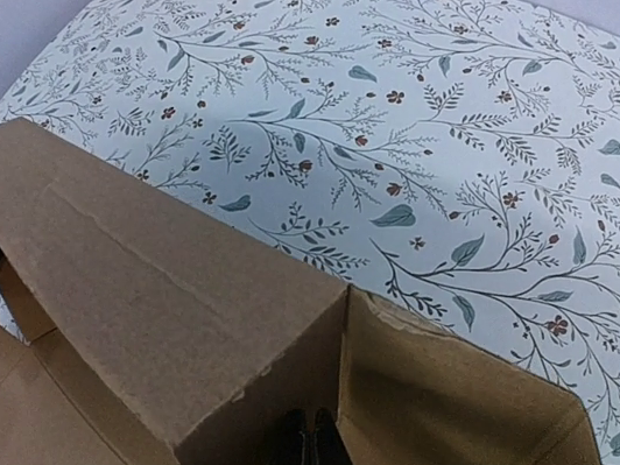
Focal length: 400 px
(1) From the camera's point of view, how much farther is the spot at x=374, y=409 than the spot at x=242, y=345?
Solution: 2.9 cm
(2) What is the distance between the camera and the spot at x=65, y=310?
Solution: 8.4 cm
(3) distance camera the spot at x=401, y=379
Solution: 9.9 cm
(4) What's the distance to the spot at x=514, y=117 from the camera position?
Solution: 32.2 cm
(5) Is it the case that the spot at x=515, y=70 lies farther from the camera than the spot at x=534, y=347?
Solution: yes
